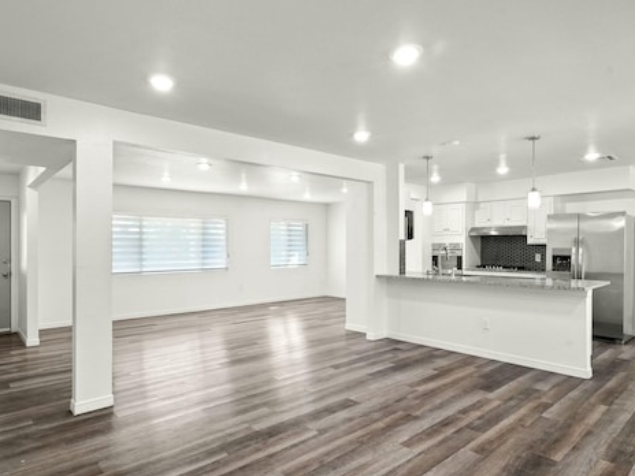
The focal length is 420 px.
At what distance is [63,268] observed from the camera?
6.79 metres

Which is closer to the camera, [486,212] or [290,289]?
[486,212]

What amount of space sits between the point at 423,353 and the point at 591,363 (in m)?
1.86

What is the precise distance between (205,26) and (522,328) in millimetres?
4417

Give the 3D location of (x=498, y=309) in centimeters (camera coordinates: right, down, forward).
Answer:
(213, 85, 498)

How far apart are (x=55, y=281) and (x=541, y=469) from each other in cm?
707

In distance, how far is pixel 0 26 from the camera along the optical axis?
2.18m

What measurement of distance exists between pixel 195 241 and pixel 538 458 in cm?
720

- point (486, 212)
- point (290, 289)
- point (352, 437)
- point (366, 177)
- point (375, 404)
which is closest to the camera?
point (352, 437)

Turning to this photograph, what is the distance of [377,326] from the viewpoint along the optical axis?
6006 millimetres

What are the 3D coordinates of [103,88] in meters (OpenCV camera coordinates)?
(-1.56, -1.09, 3.02)

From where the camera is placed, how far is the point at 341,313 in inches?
323

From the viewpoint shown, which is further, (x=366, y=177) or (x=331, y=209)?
(x=331, y=209)

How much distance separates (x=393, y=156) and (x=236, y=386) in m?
3.42

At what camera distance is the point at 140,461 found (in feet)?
8.42

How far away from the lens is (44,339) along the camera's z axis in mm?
5892

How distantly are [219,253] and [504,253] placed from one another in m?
5.64

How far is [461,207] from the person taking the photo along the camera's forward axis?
7.73 m

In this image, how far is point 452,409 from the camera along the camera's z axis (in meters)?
3.44

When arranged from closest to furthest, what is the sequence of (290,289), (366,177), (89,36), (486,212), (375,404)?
1. (89,36)
2. (375,404)
3. (366,177)
4. (486,212)
5. (290,289)

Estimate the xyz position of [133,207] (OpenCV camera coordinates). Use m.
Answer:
(-3.42, -0.57, 7.66)

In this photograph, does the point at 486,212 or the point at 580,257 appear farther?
the point at 486,212

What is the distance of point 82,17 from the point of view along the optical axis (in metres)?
2.09
